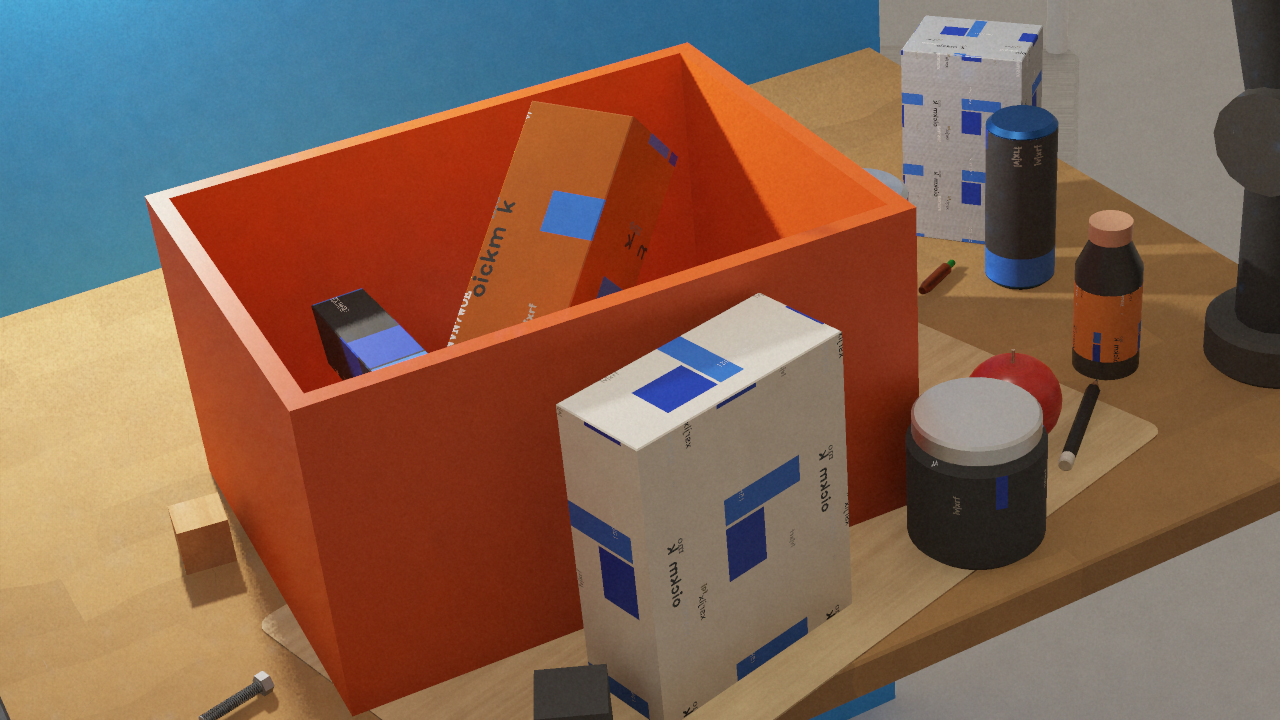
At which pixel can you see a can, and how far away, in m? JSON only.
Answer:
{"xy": [1020, 196], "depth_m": 1.559}

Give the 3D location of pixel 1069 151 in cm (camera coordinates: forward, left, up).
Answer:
(257.3, -52.6, 25.5)

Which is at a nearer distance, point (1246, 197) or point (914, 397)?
point (914, 397)

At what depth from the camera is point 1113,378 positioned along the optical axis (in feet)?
4.89

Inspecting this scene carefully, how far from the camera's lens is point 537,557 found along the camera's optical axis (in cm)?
126.4

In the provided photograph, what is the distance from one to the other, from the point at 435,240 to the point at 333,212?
3.20 inches

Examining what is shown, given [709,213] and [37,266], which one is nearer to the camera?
[709,213]

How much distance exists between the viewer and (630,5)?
185.3cm

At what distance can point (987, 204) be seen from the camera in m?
1.58

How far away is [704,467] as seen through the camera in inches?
45.61

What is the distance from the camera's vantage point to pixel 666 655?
119.6 cm

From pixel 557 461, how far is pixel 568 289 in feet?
0.38

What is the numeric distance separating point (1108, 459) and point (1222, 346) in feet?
0.44

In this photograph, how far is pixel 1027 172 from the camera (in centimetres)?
154.8

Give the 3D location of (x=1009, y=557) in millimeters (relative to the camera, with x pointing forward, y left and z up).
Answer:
(1313, -231, -123)

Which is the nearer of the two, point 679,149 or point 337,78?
point 679,149

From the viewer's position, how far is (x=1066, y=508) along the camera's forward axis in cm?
137.1

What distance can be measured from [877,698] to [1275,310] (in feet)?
3.55
